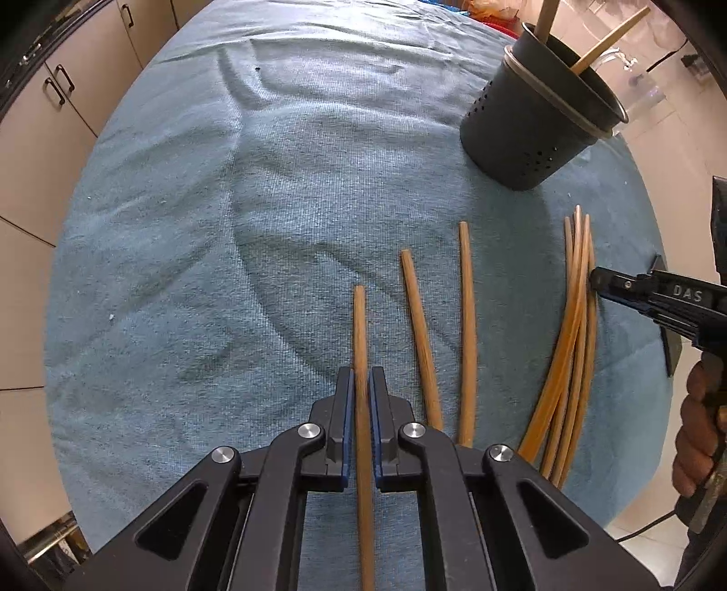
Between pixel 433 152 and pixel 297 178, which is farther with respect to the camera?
pixel 433 152

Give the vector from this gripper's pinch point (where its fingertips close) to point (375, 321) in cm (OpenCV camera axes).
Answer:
(0.7, -2.5, 0.9)

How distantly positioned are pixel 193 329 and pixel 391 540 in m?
0.162

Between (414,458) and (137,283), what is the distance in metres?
0.157

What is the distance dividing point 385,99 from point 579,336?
0.215m

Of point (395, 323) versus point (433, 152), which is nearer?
point (395, 323)

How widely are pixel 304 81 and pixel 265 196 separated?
0.360ft

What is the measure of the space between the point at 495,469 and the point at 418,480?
2.0cm

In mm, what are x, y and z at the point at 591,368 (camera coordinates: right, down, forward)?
(157, 44, 139)

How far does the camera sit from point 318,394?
129 mm

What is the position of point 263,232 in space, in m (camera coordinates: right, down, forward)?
(-0.051, -0.037, 0.136)

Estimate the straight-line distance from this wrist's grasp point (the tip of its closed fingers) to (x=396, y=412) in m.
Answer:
0.044

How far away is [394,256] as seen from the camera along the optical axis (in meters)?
0.147

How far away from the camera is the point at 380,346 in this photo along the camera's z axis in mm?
138

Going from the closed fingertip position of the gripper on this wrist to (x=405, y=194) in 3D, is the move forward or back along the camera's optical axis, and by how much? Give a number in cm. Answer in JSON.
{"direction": "forward", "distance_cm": 2.4}

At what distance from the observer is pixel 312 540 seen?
0.369 ft

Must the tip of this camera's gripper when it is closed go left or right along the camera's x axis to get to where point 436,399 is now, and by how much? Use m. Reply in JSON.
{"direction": "right", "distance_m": 0.039}

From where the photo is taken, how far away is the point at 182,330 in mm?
121

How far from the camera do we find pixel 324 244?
0.141 metres

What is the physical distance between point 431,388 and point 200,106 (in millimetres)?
242

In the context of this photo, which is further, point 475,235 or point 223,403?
point 475,235

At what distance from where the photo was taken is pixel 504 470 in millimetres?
54

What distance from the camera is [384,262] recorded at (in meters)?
0.146

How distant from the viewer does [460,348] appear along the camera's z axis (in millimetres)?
146

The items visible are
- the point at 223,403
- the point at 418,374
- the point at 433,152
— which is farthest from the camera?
the point at 433,152

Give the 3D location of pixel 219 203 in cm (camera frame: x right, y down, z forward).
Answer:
(-7.9, -5.5, 13.4)

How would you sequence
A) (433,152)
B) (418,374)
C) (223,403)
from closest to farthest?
(223,403) < (418,374) < (433,152)
